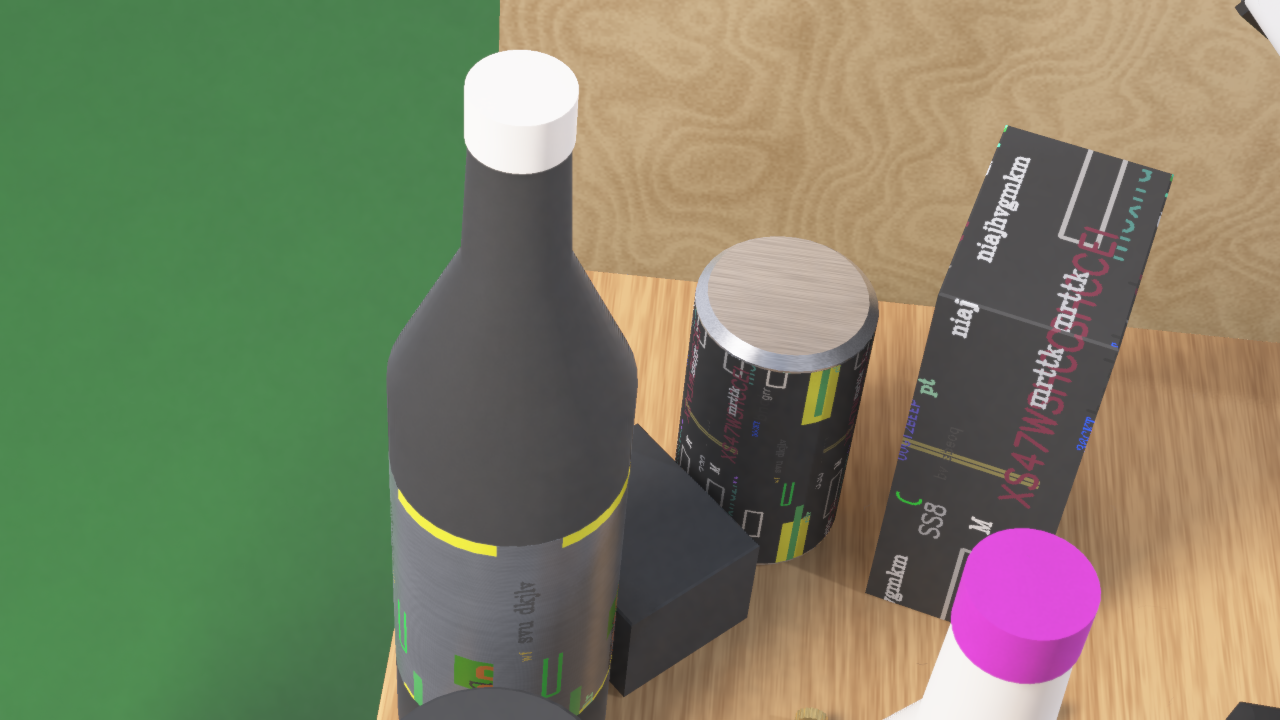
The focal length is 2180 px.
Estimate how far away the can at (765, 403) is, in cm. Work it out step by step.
Physical size ≈ 11.2 cm
Edge pixels: (739, 524), (801, 239)
Apparent size = √((801 − 739)² + (524 − 239)²) = 292 px
Distance = focal length × physical size / apparent size = 2180 × 11.2 / 292 = 83.6 cm
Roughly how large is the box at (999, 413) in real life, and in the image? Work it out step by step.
Physical size ≈ 19.1 cm
Edge pixels: (936, 617), (1083, 148)
Apparent size = √((1083 − 936)² + (617 − 148)²) = 491 px
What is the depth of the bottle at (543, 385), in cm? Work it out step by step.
Physical size ≈ 7.5 cm
Edge pixels: (386, 385), (637, 385)
Apparent size = 637 − 386 = 251 px
Distance = focal length × physical size / apparent size = 2180 × 7.5 / 251 = 65.1 cm
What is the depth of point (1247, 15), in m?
0.87
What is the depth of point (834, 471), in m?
0.82
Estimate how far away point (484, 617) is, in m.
0.69
